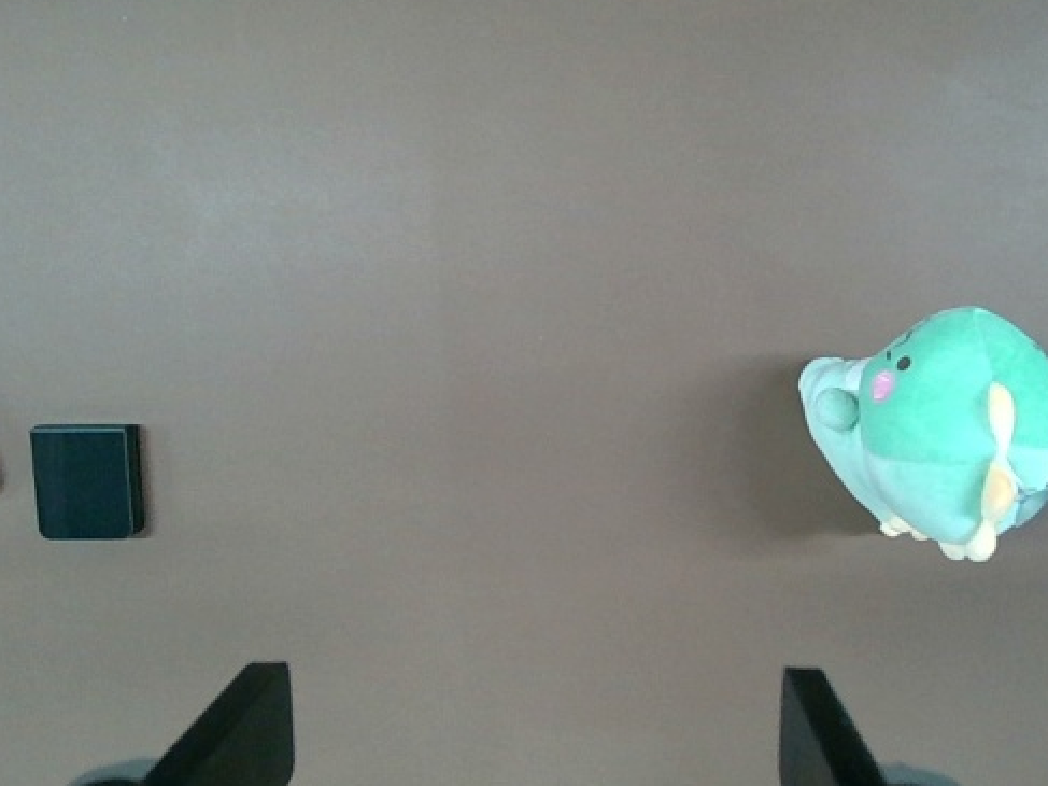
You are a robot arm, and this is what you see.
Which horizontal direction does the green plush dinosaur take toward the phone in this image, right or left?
Left
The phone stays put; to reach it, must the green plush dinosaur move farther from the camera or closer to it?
Farther
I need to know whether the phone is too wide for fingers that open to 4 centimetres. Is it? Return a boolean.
True
